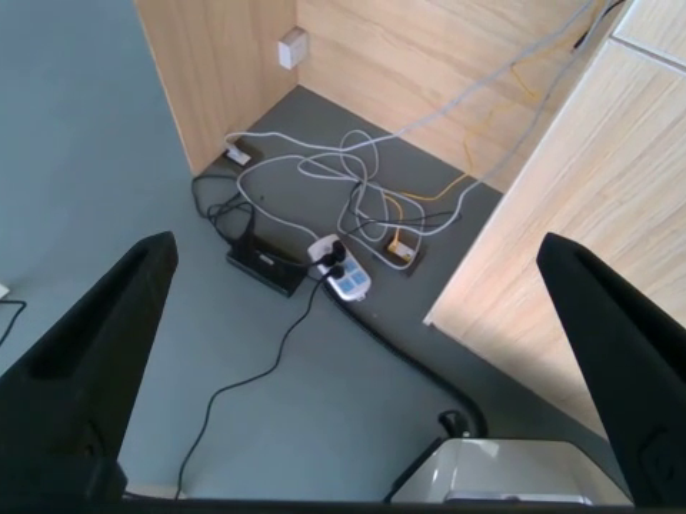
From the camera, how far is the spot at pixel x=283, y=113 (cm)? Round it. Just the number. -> 133
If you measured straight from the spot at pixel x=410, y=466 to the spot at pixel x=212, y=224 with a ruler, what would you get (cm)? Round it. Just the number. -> 71
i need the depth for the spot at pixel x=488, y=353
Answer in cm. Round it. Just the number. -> 102
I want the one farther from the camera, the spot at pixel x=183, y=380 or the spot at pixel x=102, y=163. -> spot at pixel x=102, y=163
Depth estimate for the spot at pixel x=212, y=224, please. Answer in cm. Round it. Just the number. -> 117
